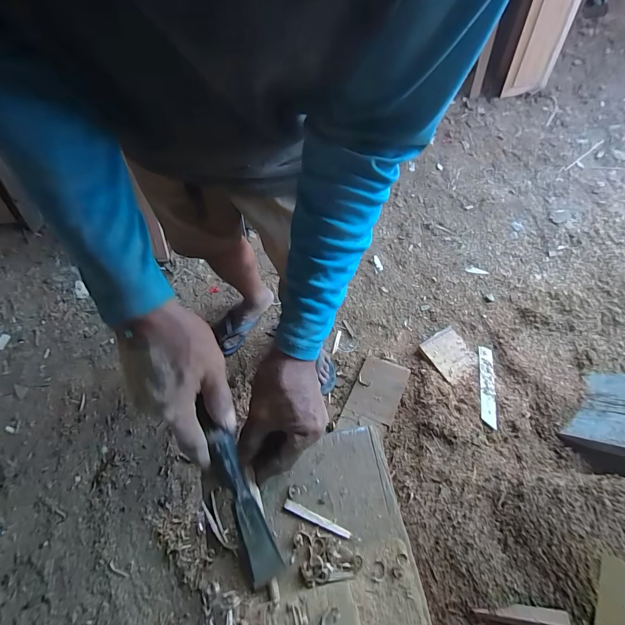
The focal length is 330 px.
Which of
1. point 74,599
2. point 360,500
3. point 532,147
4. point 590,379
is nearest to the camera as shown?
point 360,500

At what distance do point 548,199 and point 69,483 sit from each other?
1.962 m

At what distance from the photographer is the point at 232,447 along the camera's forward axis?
0.316 metres

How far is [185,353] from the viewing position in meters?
0.273

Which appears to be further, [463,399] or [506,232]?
[506,232]

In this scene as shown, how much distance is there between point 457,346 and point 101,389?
3.727 feet

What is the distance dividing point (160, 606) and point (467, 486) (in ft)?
2.706

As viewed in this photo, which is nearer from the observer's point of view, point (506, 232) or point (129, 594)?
point (129, 594)

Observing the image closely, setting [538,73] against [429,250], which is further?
[538,73]

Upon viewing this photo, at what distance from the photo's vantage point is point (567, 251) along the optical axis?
1.279 m

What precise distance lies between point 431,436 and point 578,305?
29.08 inches

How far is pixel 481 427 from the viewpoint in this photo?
93.5 centimetres

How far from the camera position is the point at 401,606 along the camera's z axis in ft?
1.077

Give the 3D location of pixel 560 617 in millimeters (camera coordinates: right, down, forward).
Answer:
(474, 584, 635)

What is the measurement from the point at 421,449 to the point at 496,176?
3.910ft

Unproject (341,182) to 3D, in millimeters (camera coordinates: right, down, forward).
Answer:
(27, -120, 307)

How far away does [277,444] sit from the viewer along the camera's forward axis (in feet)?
1.120

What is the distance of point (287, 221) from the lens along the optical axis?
1.775 feet

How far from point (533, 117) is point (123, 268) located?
195.4 centimetres

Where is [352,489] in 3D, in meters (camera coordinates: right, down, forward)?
(0.044, 0.195, 0.365)

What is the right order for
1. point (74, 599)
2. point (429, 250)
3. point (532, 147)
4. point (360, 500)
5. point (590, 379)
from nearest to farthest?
point (360, 500) < point (74, 599) < point (590, 379) < point (429, 250) < point (532, 147)

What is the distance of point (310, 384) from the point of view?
33.6 cm

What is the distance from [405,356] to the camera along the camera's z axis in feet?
3.567
